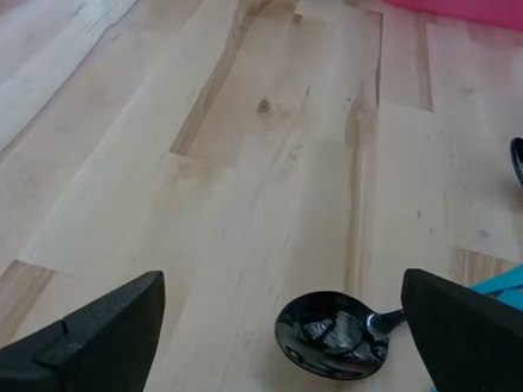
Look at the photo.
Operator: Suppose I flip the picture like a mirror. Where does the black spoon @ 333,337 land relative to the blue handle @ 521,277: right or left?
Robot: Right.
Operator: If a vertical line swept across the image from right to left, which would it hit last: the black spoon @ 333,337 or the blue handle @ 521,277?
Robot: The black spoon.
